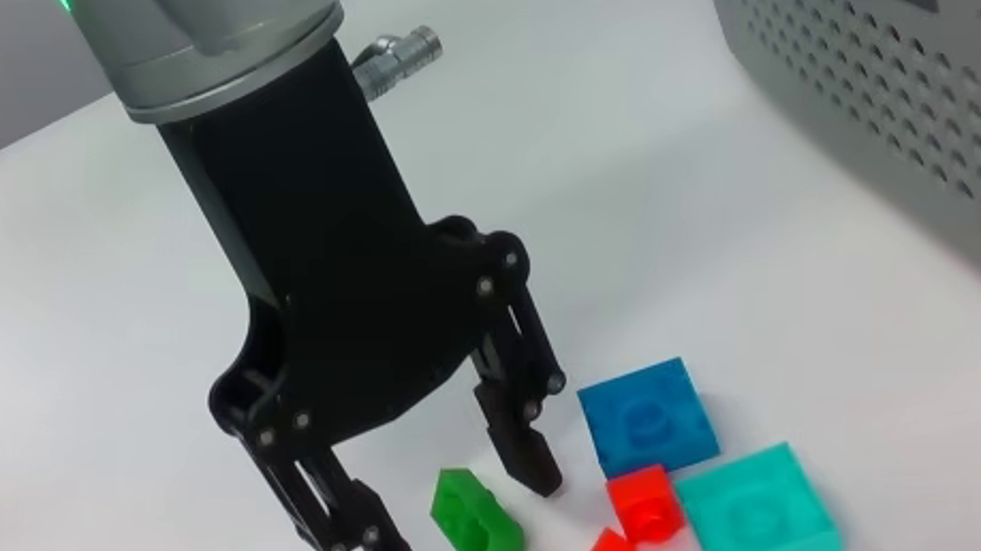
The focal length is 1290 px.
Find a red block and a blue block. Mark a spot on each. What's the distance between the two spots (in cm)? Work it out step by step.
Red block: at (646, 502), depth ≈ 33.8 cm
Blue block: at (646, 417), depth ≈ 36.5 cm
Offset in the image plane ≈ 1.8 cm
Depth offset = 36.5 - 33.8 = 2.7 cm
Total distance = √(offset in the image plane² + depth offset²) = √(1.8² + 2.7²) = 3.2 cm
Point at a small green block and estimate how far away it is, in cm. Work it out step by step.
Pixel: (484, 534)
Edge pixels: (453, 544), (497, 504)
Apparent size = √((497 - 453)² + (544 - 504)²) = 59 px
Actual size ≈ 1.7 cm
Distance from the camera = focal length · actual size / apparent size = 1290 · 1.7 / 59 = 37.2 cm
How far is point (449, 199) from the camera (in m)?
0.51
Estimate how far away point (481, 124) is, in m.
0.54
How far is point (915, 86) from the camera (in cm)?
34.5
